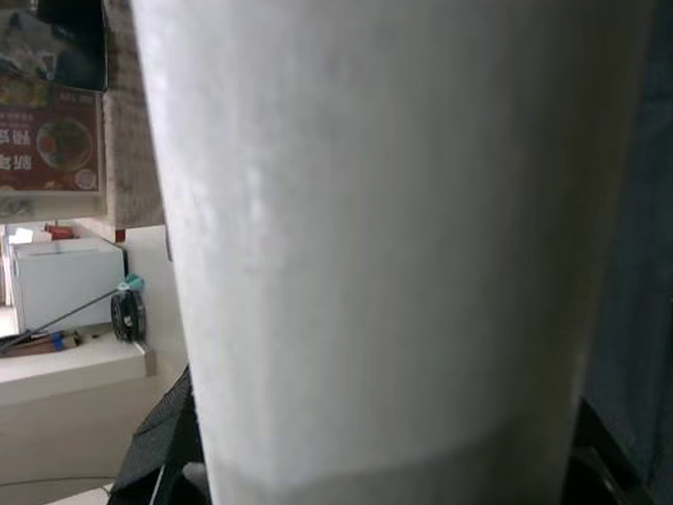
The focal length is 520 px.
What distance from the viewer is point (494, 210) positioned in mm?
46

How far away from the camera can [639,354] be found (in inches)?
8.22

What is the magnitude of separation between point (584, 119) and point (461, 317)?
0.81 inches

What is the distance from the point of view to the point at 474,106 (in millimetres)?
43

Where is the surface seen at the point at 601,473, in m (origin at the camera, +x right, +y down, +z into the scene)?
(0.033, 0.028, 0.067)

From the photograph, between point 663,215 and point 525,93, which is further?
point 663,215

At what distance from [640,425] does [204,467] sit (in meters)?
0.205

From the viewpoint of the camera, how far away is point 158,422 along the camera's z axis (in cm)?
7.6

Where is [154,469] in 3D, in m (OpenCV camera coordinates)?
(-0.023, 0.027, 0.065)

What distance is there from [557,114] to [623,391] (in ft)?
0.685

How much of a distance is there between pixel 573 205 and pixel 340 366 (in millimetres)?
27

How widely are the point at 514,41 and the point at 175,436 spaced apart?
0.061 metres

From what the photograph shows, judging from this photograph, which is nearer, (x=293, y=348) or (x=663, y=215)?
(x=293, y=348)

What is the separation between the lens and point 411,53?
42 mm

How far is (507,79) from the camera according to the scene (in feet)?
0.140

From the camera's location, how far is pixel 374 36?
0.042 metres

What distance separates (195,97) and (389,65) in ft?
0.059

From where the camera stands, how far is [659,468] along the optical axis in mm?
209

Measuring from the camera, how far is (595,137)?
0.047 m

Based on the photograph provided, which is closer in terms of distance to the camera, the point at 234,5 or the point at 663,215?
the point at 234,5

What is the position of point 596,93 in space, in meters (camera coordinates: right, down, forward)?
(0.022, -0.014, 0.046)
